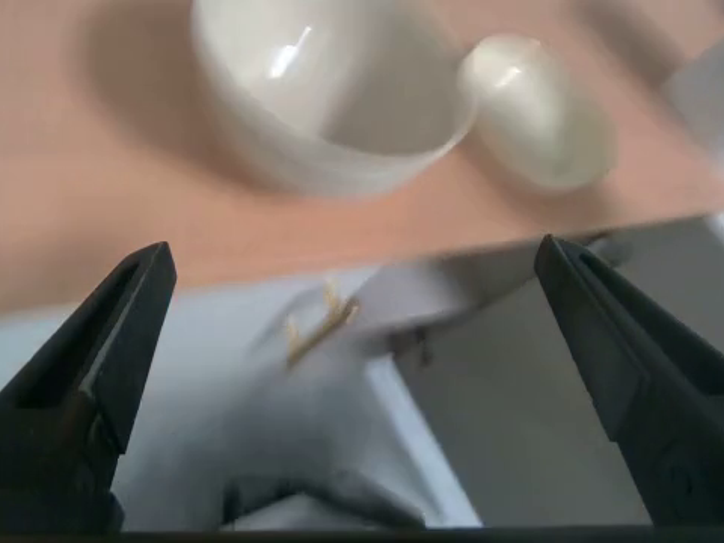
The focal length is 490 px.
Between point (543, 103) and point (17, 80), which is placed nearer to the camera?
point (17, 80)

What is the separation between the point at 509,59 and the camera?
0.417 m

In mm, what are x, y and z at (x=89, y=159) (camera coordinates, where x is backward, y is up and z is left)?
(-220, 53, 128)

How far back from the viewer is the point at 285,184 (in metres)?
0.247

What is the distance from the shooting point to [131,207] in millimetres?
218

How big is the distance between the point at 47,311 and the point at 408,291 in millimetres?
613

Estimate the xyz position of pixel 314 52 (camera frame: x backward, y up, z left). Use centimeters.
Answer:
(-28.8, 12.9, 2.9)

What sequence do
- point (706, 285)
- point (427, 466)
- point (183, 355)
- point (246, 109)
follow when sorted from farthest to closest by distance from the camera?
1. point (427, 466)
2. point (706, 285)
3. point (183, 355)
4. point (246, 109)

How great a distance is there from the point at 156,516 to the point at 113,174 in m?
0.796

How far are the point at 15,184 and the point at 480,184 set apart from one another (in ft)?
0.906

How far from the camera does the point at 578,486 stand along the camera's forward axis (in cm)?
76.1

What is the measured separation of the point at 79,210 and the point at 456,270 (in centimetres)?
67.5

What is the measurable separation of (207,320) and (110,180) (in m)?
0.134

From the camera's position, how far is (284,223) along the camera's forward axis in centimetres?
25.5

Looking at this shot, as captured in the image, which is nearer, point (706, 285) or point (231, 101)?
point (231, 101)

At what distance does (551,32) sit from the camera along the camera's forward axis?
555 mm

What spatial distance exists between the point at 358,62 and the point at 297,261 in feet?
0.429

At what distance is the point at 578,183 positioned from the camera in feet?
1.305

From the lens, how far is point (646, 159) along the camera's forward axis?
49.6cm

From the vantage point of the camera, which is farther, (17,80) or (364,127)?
(364,127)

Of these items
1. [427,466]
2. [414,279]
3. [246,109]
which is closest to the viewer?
[246,109]

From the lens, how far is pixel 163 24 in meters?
0.286

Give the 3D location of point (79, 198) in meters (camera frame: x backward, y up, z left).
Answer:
(-0.208, 0.033, 0.126)
